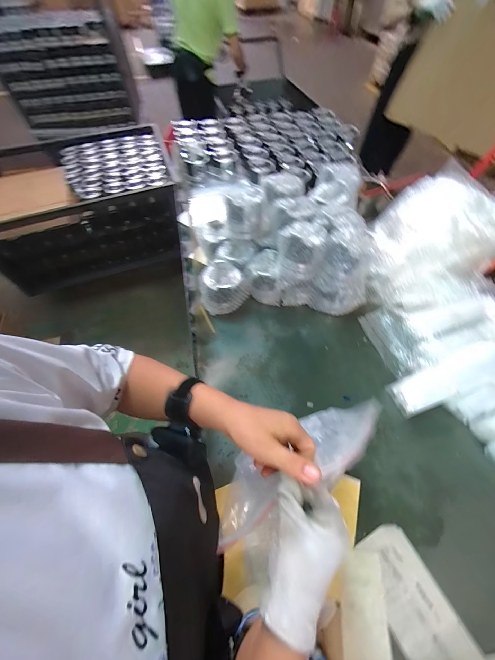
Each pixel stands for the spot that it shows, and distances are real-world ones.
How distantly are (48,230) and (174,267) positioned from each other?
2.284ft

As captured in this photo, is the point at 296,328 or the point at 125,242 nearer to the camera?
the point at 296,328

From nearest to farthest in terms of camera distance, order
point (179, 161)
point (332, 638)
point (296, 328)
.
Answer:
point (332, 638), point (296, 328), point (179, 161)

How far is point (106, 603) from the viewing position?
151mm

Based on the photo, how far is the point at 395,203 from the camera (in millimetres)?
885

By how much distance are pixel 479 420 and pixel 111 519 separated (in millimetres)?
706

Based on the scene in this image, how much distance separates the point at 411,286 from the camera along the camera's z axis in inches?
27.01

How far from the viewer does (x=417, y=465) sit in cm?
53.3

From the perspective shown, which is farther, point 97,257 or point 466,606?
point 97,257

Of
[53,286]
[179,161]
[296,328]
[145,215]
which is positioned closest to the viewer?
[296,328]

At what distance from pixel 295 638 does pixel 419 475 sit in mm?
447

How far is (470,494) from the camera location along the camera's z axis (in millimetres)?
499

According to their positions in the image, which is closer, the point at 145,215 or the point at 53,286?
the point at 145,215

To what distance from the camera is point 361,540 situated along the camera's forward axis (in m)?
0.464

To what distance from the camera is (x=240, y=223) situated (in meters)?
0.708

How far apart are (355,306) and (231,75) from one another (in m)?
2.110

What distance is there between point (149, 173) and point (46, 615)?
169.9 cm

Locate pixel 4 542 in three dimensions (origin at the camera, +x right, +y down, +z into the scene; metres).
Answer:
(-0.130, 0.114, 0.136)

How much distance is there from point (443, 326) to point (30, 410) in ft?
2.645

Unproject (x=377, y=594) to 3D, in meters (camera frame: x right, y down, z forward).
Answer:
(0.221, 0.449, 0.431)

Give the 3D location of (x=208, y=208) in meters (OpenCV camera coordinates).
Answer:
(-0.159, -0.492, 1.032)

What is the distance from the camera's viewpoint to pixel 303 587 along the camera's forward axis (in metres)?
0.219

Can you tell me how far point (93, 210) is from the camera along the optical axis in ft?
4.454
